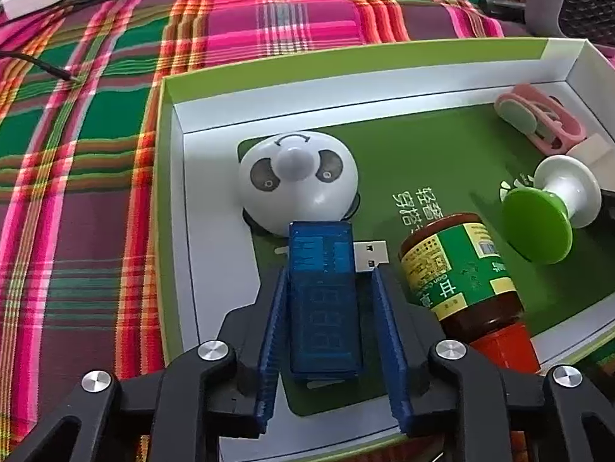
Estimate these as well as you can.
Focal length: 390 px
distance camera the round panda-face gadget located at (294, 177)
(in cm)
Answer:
About 14 centimetres from the camera.
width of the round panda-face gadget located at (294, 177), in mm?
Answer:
I'd say 44 millimetres.
